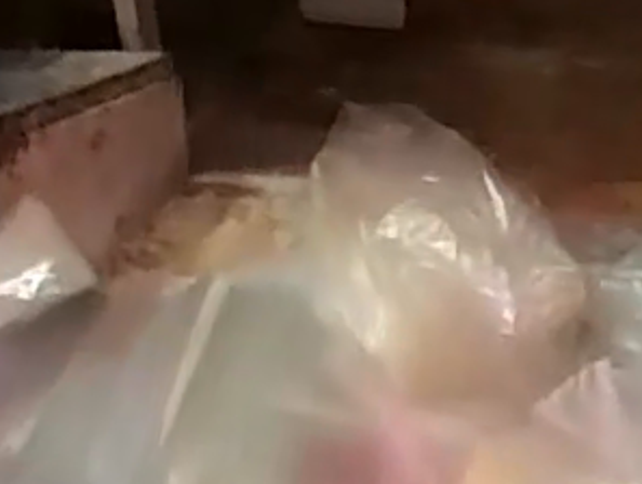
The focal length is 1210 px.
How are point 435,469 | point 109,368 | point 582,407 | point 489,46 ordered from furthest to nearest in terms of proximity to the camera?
point 489,46, point 109,368, point 435,469, point 582,407

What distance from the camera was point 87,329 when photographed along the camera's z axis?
3.168 ft

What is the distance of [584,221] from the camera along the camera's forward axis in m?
1.01

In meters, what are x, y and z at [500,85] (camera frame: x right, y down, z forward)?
(0.212, -0.185, 1.417)

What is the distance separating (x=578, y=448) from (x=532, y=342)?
0.28 m

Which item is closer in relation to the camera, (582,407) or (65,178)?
(582,407)

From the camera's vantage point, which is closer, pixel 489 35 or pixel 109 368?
pixel 109 368

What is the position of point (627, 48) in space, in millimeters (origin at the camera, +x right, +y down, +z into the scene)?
(362, -227, 1396)

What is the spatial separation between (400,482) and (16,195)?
365 mm

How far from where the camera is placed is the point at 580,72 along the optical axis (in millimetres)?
1397

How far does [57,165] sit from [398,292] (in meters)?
0.31

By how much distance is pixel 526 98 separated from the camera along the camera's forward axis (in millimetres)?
1392

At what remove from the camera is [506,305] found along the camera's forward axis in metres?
0.83

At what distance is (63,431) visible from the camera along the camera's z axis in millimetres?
879

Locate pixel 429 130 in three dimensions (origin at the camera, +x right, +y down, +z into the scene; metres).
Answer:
(0.096, -0.099, 1.074)

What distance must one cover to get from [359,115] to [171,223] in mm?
197

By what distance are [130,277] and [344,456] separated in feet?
0.83

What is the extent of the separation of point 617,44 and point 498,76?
146 mm

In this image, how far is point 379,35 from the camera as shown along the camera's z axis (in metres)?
1.49

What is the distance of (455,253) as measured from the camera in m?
0.84

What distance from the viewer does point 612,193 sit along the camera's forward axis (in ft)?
3.44

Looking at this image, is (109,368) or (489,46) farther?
(489,46)

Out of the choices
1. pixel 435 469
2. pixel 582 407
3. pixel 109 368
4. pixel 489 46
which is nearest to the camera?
pixel 582 407
